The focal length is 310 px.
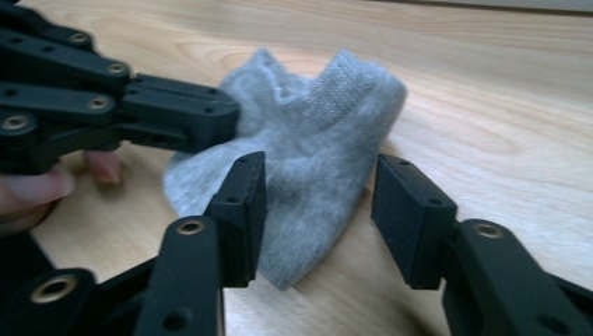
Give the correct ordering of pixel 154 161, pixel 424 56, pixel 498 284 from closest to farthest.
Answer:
pixel 498 284
pixel 424 56
pixel 154 161

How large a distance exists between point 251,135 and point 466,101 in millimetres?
85

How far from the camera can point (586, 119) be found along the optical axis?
0.336 feet

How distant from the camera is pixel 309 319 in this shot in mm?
99

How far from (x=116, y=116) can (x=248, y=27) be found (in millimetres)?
114

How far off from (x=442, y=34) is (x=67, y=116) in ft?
0.505

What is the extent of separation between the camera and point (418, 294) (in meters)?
0.093

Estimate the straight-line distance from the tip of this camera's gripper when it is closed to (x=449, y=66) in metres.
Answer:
0.078

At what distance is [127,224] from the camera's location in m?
0.143

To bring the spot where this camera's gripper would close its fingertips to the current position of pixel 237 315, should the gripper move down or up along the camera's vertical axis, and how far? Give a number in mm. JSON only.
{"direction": "down", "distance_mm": 46}

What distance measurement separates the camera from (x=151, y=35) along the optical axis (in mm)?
223

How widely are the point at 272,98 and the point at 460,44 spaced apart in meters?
0.092

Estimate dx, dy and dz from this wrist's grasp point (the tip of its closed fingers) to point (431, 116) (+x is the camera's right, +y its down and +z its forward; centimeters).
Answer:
(4.5, -2.7, 0.9)

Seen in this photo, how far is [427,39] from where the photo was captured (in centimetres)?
14.0

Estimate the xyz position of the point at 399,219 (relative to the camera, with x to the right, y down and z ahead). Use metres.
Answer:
(0.026, 0.013, 0.078)

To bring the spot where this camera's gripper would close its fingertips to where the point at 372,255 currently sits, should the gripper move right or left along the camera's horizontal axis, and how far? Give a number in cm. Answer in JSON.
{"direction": "right", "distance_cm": 1.7}

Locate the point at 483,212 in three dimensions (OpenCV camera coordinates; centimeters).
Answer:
(6.1, 1.4, 9.8)

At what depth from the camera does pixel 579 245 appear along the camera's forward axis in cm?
8.7

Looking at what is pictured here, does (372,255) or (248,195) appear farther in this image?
(372,255)

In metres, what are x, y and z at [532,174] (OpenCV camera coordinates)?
(0.078, 0.002, 0.099)

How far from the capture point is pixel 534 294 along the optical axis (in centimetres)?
4.9

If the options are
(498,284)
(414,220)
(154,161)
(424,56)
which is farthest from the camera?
(154,161)

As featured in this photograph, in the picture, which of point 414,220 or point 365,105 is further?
point 365,105

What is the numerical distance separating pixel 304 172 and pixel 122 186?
0.360 feet

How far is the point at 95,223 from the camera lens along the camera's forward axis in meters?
0.149

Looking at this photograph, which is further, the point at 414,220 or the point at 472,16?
the point at 472,16

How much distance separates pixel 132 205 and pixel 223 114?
80 millimetres
